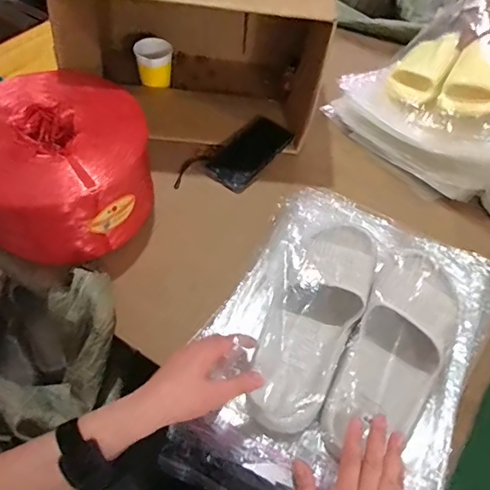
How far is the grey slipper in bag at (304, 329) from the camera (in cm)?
56.9
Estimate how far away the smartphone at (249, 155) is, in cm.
81.1
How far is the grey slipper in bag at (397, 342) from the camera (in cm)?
55.4
